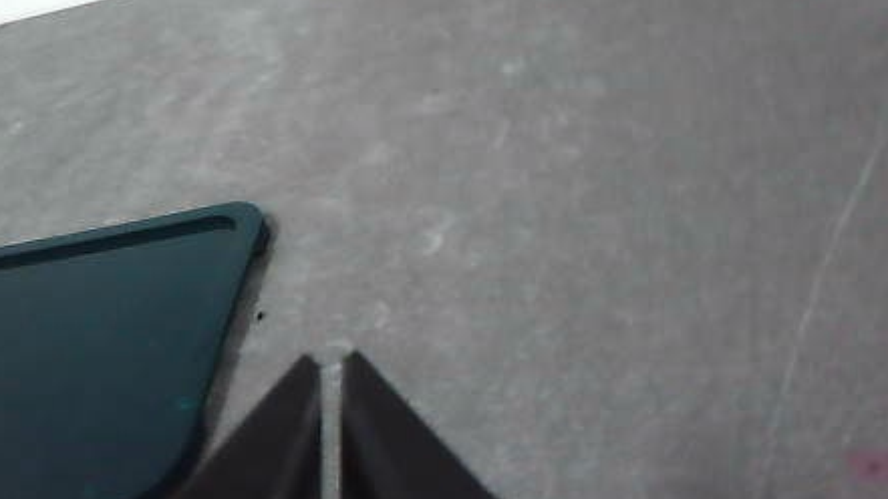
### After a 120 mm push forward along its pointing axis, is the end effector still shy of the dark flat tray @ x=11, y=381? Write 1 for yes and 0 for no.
1

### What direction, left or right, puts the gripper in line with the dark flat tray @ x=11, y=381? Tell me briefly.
Left, as far as I can tell.

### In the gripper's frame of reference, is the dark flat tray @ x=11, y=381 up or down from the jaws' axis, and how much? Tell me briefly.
Move the gripper 138 mm down.

